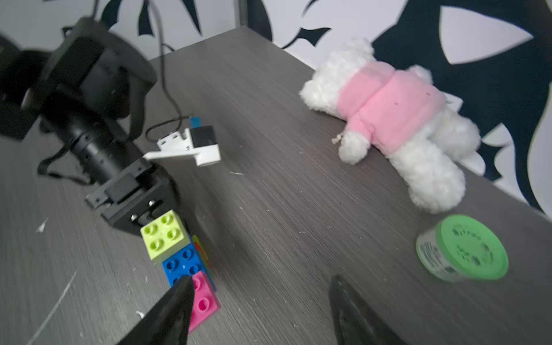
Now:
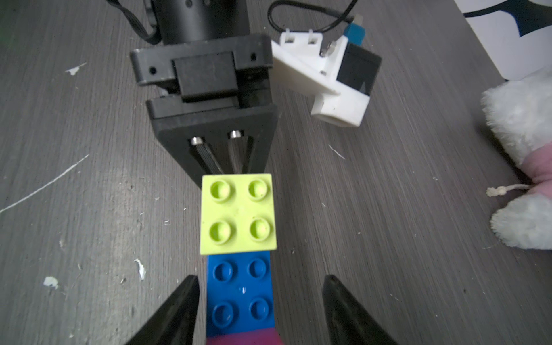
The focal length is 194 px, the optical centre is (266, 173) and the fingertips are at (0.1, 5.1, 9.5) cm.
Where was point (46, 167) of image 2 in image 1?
[50, 297]
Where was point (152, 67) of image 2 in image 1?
[97, 199]
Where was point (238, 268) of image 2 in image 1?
[178, 259]
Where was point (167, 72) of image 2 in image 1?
[104, 196]
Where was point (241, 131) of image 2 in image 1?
[154, 200]
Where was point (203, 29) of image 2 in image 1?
[115, 167]
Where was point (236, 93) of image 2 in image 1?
[140, 186]
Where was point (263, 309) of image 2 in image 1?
[197, 268]
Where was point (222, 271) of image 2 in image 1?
[170, 265]
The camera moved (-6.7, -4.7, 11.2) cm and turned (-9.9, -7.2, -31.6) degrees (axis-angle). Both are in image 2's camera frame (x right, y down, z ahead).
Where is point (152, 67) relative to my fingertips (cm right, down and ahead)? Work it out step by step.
In image 1: (97, 199)
Lens distortion: small, but non-square pixels can throw off triangulation
Depth ≈ 8.9 cm
Right of the camera ≈ -5.2 cm
Down from the camera ≈ -4.5 cm
From the fingertips = (right, down, depth) - fingertips = (-5.2, -4.5, 8.9) - (0.1, 5.1, 9.5) = (-5.3, -9.6, -0.6) cm
Is that point where the fingertips would close? no
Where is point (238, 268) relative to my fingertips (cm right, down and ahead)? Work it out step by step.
In image 1: (178, 259)
Lens distortion: small
Corrected for the turn = (178, 259) rotated by (9.9, 7.2, 31.6) degrees = (187, 173)
Shift in y = 173 - 268 = -95 px
Pixels from centre = 173 - 173 = 0 px
Depth = (focal length * move down - pixels from centre * move ahead) / shift = (194 * (-4.7) - 0 * 11.2) / (-95) = (-911.8 - 0) / (-95) = -911.8 / (-95) = 9.6 cm
Right of the camera ≈ -1.4 cm
Down from the camera ≈ 4.4 cm
From the fingertips = (right, down, depth) - fingertips = (-1.4, 4.4, 9.6) - (0.1, 5.1, 9.5) = (-1.5, -0.7, 0.1) cm
Is that point where the fingertips would close? yes
